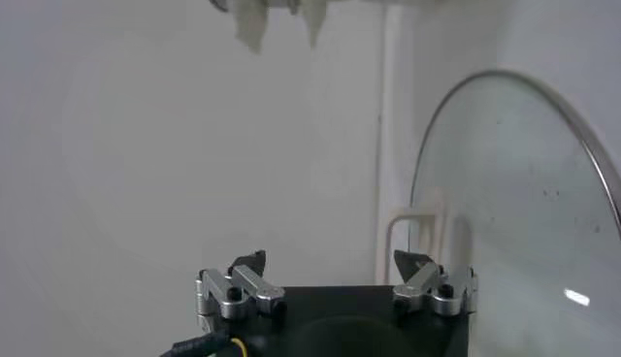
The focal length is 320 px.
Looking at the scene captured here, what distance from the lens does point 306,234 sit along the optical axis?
652 mm

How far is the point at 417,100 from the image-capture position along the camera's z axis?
39.2 centimetres

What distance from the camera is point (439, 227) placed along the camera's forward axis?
31.4 centimetres

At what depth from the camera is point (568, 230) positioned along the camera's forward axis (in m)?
0.16

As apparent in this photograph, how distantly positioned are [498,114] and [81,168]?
737mm

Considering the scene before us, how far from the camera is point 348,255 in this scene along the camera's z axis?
65.4 cm

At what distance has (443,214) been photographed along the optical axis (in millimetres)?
305

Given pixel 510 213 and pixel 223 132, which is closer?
pixel 510 213

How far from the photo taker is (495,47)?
8.82 inches

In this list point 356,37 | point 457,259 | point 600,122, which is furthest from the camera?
point 356,37

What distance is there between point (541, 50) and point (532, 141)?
5.1 cm

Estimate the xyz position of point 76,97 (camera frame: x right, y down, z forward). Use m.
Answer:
(-0.468, -0.166, 0.622)

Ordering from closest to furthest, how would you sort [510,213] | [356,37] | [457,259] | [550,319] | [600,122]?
[600,122]
[550,319]
[510,213]
[457,259]
[356,37]

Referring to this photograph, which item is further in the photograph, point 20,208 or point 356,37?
point 20,208

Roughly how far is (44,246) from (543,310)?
860 mm

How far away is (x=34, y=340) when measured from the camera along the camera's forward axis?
27.84 inches

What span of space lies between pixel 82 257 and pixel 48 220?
0.10 metres

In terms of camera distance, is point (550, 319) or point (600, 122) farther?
point (550, 319)

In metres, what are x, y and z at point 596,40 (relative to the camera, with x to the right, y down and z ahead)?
(0.132, -0.066, 0.147)

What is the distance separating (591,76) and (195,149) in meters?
0.61

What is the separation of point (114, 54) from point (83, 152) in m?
0.20

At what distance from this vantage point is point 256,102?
61.9cm

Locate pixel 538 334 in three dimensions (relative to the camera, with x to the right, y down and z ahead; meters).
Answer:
(0.127, 0.086, 0.178)
